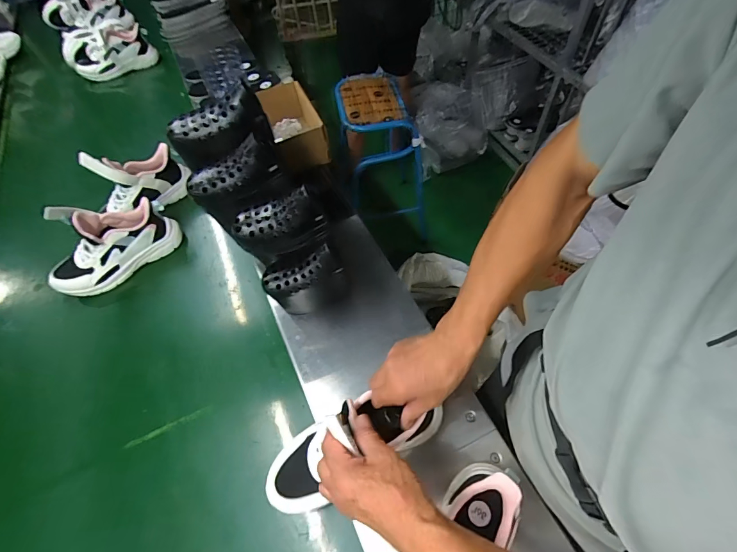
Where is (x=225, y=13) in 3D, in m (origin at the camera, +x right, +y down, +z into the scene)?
(-0.491, -0.902, 1.247)

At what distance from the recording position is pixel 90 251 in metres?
0.720

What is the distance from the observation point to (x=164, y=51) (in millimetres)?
1202

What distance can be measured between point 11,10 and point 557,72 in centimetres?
223.6

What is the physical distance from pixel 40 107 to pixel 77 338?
1038mm

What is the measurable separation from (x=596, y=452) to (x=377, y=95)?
1.188m

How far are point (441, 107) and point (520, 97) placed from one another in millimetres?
321

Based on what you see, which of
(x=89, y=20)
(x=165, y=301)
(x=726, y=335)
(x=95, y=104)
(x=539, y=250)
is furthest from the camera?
(x=89, y=20)

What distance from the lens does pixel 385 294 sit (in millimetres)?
644

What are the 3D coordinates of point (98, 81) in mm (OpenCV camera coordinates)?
(-870, -629, 1171)

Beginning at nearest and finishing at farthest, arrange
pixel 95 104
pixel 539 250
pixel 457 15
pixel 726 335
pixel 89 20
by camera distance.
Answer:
pixel 726 335 → pixel 539 250 → pixel 95 104 → pixel 89 20 → pixel 457 15

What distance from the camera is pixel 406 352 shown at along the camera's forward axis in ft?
1.408

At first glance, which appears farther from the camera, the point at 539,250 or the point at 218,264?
the point at 218,264

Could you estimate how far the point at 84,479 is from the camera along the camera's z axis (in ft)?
1.790

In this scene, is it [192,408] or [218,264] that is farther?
[218,264]

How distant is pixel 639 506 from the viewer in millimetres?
241

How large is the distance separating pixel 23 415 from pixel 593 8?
5.545 feet

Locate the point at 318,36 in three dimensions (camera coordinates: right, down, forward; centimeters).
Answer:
(-28.5, -137.3, 208.6)

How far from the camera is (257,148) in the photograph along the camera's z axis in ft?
1.716

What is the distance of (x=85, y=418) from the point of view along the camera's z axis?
593mm

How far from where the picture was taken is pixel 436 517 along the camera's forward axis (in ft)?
1.021

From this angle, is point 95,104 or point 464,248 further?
point 464,248

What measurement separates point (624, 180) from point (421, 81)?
1.632 m
